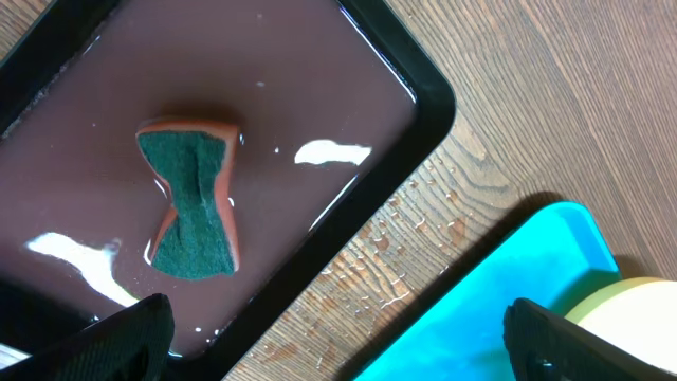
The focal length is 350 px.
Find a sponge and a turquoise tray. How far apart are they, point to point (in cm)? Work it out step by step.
Sponge: at (186, 147), depth ≈ 18.4 cm
Turquoise tray: at (551, 265), depth ≈ 33.0 cm
Gap in the image plane ≈ 30.3 cm
Depth gap = 33.0 - 18.4 = 14.6 cm
Straight-line distance = √(gap in the image plane² + depth gap²) = √(30.3² + 14.6²) = 33.6 cm
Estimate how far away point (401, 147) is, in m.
0.238
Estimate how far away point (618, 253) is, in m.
0.359
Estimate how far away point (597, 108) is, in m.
0.295
